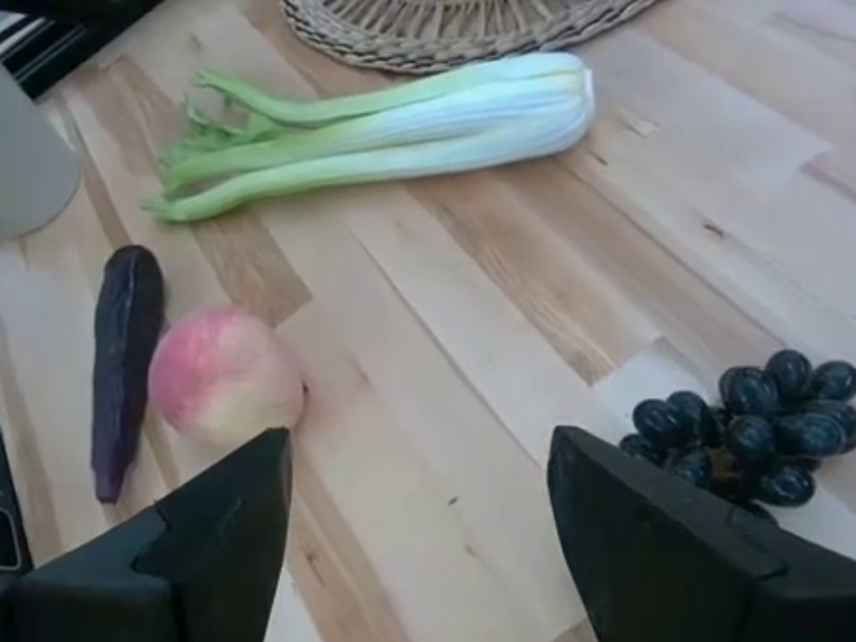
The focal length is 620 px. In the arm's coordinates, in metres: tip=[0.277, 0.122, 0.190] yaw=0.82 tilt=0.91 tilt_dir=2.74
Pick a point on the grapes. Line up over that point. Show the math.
Grapes: pixel (742, 422)
Going straight down, the gripper lands at: (574, 580)
Gap right in the picture ≈ 0.072 m
Gap up in the picture ≈ 0.047 m
Picture right, in the arm's axes = (cos(yaw), sin(yaw)) = (cos(0.82), sin(0.82)) = (0.682, 0.731)
Picture up, in the arm's axes = (-sin(yaw), cos(yaw)) = (-0.731, 0.682)
Move = gap right * picture right + gap up * picture up = 0.072 * (0.682, 0.731) + 0.047 * (-0.731, 0.682) = (0.015, 0.085) m
Target = tip + move = (0.277, 0.122) + (0.015, 0.085) = (0.292, 0.207) m
Distance to move = sqrt(0.015^2 + 0.085^2) = 0.086 m
Lined up before moving (within 0.02 m)? 0.086 >= 0.02, so no
